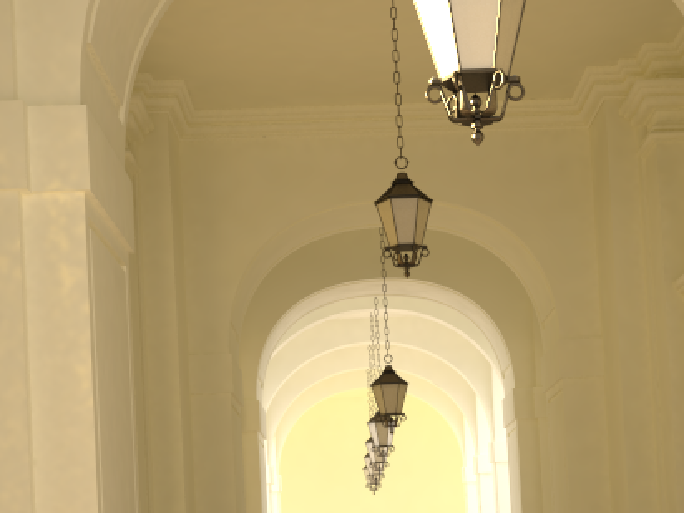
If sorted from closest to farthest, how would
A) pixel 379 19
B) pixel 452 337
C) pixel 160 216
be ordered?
1. pixel 379 19
2. pixel 160 216
3. pixel 452 337

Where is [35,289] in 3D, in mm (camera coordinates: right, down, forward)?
(-1492, 176, 7308)

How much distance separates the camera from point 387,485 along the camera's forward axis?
4187 cm

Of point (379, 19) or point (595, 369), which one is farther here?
point (595, 369)

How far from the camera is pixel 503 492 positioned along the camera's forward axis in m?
28.8

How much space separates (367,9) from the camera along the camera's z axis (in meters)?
13.5

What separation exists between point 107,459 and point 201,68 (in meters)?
7.95

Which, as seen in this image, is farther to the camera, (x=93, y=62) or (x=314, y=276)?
(x=314, y=276)

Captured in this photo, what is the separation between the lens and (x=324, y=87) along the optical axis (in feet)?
51.0

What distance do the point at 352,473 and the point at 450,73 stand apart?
36.8 meters

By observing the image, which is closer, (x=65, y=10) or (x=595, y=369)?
(x=65, y=10)

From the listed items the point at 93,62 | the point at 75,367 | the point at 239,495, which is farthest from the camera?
the point at 239,495

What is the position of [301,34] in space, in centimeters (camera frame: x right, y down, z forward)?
(-36, -202, 1405)

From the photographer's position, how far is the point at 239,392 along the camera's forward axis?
16622 mm

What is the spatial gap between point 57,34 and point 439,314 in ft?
60.9

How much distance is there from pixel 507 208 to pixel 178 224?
355 centimetres

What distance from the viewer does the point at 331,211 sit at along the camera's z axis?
16.4m

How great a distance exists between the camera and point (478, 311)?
20769mm

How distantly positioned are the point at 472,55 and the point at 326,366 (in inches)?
1091

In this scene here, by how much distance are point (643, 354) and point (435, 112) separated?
355 cm

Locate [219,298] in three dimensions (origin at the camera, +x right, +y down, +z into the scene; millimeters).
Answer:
(-1307, 463, 15932)

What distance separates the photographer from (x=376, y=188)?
53.0ft

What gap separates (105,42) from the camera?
26.6 ft
